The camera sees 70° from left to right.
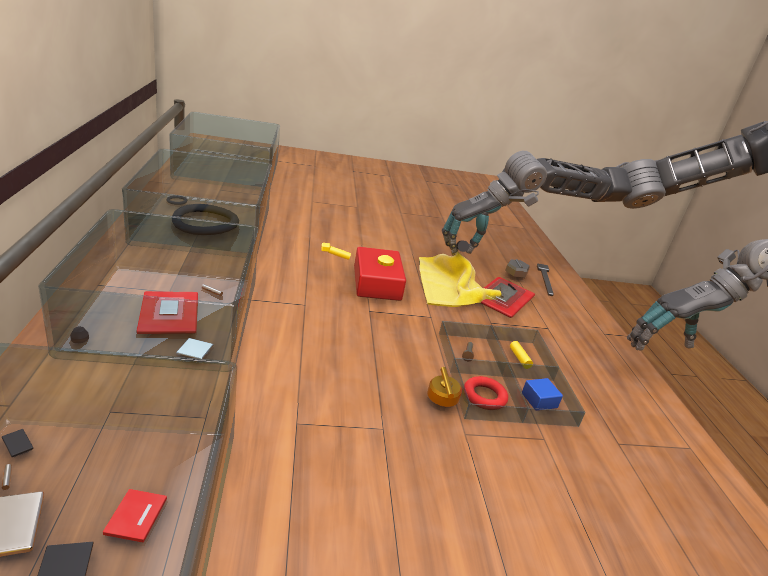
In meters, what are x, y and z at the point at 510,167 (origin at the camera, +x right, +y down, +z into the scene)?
(0.283, -0.269, 1.227)

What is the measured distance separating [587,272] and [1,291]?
112.66 inches

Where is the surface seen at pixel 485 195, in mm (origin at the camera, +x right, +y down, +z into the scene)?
(230, -209, 1243)

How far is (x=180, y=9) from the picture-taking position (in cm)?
239.1

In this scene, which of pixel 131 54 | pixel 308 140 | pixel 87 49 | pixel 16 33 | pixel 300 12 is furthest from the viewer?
pixel 308 140

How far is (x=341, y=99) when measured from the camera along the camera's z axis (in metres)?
2.637

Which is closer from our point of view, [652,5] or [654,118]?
[652,5]

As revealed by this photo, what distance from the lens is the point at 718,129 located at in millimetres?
2876

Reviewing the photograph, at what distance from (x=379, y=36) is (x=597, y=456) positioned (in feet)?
7.236

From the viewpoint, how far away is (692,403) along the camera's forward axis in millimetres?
2326

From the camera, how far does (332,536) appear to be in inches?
25.99

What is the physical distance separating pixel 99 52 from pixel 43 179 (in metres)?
0.573

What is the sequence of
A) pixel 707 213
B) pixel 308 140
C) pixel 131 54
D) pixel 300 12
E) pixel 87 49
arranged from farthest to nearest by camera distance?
pixel 707 213 → pixel 308 140 → pixel 300 12 → pixel 131 54 → pixel 87 49

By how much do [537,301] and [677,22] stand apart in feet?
6.906

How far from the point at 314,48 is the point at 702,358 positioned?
93.07 inches

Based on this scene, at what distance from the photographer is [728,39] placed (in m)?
2.652

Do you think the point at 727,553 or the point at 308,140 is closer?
the point at 727,553

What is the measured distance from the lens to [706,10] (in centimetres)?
257.8

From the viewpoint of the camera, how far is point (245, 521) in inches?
25.91

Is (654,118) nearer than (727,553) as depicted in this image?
No

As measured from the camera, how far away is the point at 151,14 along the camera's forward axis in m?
2.367

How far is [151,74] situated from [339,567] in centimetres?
243.8

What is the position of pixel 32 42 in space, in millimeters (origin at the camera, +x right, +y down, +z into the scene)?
(-908, -634, 1418)
